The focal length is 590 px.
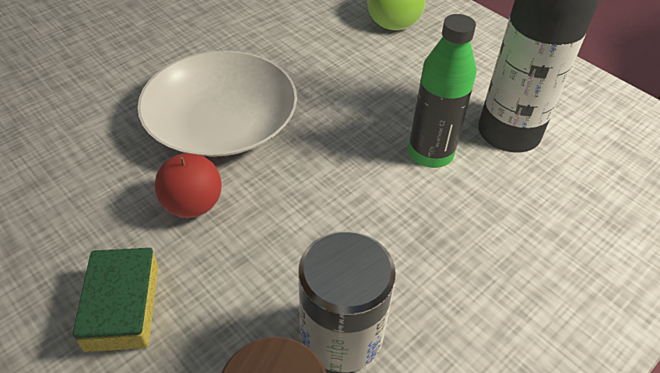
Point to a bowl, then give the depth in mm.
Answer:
(217, 102), 719 mm

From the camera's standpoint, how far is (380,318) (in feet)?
1.48

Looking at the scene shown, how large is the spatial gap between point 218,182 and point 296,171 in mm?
100

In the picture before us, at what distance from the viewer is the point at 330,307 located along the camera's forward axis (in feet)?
1.39

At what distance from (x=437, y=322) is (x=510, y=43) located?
29.0 cm

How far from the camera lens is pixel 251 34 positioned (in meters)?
0.82

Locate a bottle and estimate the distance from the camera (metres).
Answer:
(444, 94), 0.582 metres

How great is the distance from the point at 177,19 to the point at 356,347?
575 millimetres

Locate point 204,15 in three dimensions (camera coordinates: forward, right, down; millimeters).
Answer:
(847, -181, -246)

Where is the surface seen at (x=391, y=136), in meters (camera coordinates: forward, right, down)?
(0.694, 0.073, -0.059)

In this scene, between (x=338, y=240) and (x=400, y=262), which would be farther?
(x=400, y=262)

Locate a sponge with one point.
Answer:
(117,300)

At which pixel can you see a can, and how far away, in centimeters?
(345, 298), 42.6 centimeters

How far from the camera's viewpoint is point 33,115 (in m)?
0.70

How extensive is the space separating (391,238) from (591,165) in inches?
10.23

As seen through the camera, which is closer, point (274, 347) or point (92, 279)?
point (274, 347)

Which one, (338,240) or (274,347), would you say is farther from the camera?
(338,240)

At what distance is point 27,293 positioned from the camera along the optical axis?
1.791ft

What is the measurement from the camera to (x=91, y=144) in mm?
674

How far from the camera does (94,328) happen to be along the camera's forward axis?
1.606 feet

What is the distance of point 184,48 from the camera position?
0.80 meters
